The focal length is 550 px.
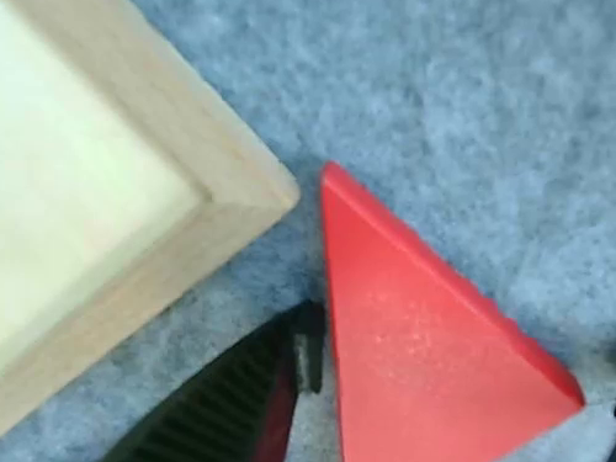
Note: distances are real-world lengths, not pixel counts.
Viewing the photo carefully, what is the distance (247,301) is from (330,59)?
51 mm

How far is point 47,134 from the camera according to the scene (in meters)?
0.101

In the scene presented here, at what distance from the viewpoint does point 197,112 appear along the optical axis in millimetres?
89

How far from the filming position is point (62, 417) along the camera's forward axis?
0.453 ft

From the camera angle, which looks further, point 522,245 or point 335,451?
point 335,451

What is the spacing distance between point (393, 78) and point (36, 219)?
0.235 feet

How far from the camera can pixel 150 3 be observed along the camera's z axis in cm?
8.9

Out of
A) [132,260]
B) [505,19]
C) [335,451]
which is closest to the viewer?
[505,19]

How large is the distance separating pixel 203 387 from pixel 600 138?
0.253 ft

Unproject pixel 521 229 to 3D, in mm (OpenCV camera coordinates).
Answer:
(38, 0, 97)

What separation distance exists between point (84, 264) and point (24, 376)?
0.030 m

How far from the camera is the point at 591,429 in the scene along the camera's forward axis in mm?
116

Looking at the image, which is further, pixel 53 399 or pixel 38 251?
pixel 53 399

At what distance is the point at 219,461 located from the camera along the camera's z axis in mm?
84

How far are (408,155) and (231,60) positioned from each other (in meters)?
0.033

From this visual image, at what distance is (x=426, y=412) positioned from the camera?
10.9 cm

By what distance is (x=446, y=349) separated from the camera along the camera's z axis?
4.02 inches

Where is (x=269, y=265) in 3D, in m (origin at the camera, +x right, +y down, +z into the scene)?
(-0.008, 0.007, 0.109)

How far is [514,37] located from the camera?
0.272 feet

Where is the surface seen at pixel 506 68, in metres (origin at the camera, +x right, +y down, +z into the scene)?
(0.031, -0.026, 0.085)

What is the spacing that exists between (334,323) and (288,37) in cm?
5.0

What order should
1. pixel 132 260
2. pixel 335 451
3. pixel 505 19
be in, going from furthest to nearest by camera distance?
pixel 335 451 → pixel 132 260 → pixel 505 19

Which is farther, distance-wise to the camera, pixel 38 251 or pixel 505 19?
pixel 38 251
